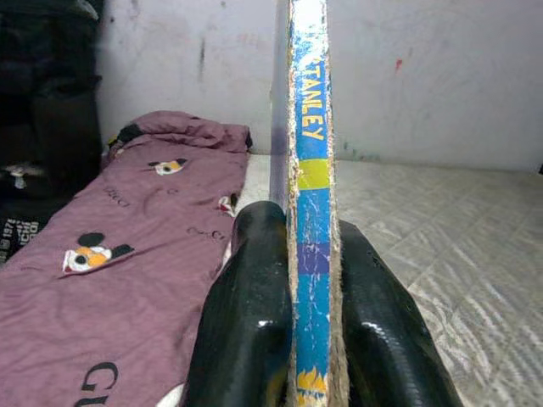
Question: How much distance separates the camera from the spot at (217, 159), in cm? Round it. Just the number.
Answer: 120

Question: Taking depth into account, what's the distance between the spot at (247, 220) and the spot at (239, 131), in cm? Round it. Just the number.
Answer: 123

Question: What's the distance to the spot at (40, 124) from the camera position, in cm? Round it. Just the number.
Answer: 99

Question: The spot at (142, 238) or the spot at (239, 131): which one is nearer the camera?
Answer: spot at (142, 238)

